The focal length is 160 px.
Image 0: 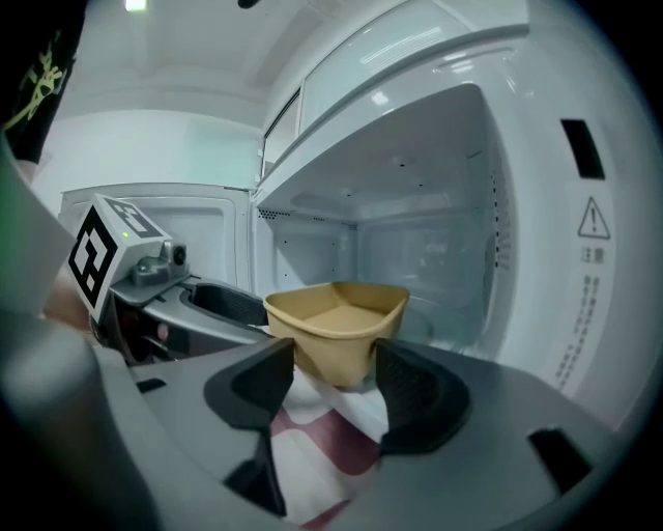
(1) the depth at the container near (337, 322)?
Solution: 15.7cm
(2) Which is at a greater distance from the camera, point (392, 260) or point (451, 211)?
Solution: Point (392, 260)
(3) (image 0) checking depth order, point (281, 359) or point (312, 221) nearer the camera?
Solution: Point (281, 359)
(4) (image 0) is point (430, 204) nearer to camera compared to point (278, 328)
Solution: No
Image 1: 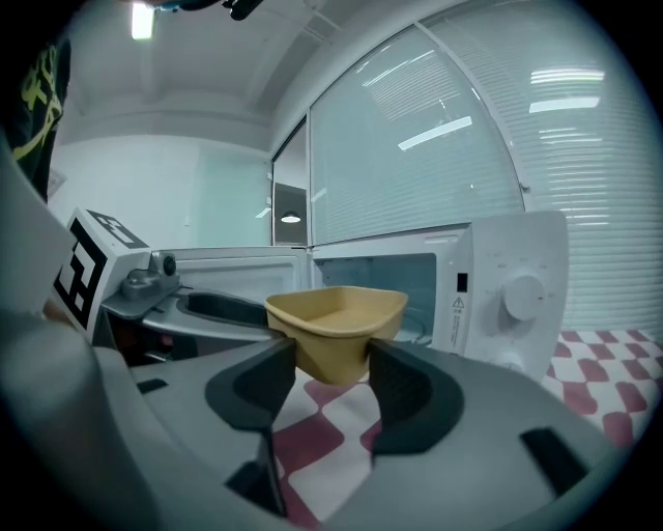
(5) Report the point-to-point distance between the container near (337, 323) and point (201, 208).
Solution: 186.5cm
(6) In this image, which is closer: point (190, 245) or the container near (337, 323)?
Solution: The container near (337, 323)
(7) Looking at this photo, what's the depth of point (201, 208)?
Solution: 128.2cm
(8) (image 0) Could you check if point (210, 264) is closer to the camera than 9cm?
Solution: No
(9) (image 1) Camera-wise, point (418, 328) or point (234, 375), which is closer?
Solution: Point (234, 375)
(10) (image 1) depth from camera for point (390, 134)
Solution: 56.5cm
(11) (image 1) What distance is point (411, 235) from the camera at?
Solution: 19.6cm
